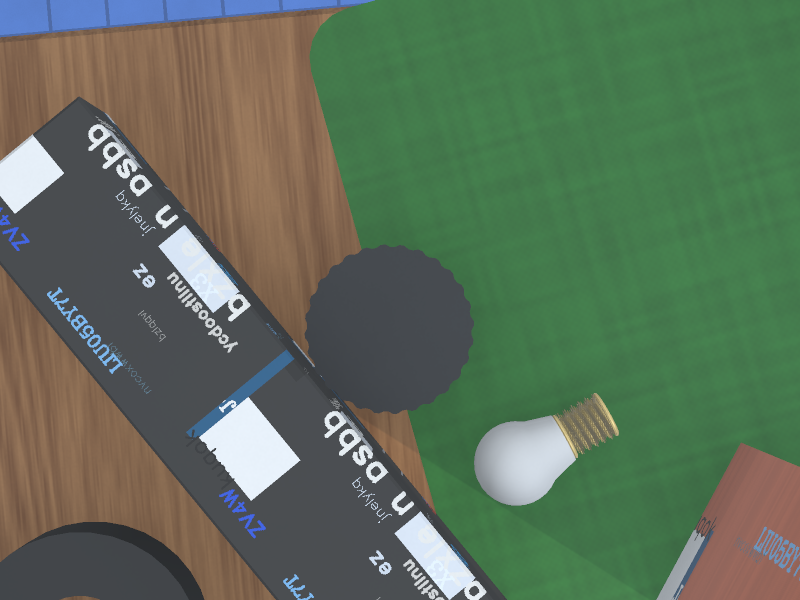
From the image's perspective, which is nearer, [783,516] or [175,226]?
[783,516]

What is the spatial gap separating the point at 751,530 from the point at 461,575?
0.244 feet

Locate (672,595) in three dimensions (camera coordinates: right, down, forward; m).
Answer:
(0.075, 0.082, 0.394)

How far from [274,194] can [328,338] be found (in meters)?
0.05

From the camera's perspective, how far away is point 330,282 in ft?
1.28

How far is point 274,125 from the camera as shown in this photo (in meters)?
0.41

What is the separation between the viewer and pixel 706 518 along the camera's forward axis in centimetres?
40.1

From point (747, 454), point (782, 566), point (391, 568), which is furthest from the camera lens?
point (747, 454)

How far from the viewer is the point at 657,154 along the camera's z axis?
1.339ft

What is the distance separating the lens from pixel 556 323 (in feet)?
1.34

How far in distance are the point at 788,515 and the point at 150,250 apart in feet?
0.56

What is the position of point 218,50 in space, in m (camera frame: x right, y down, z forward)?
(-0.052, -0.071, 0.408)

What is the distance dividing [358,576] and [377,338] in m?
0.06

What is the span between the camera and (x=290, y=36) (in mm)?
408

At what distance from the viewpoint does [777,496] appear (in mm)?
352

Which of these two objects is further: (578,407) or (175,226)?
(578,407)

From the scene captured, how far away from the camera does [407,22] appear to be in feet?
1.34
